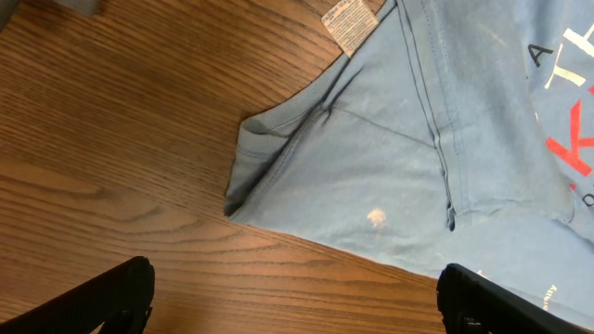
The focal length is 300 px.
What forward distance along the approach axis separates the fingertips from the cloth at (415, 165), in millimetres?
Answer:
127
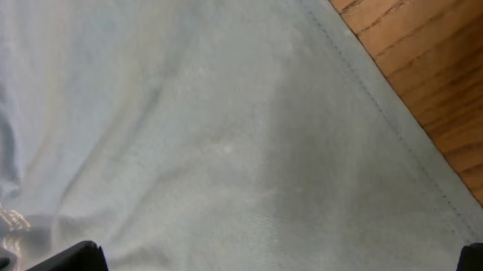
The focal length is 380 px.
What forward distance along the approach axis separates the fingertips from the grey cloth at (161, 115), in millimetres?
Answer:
109
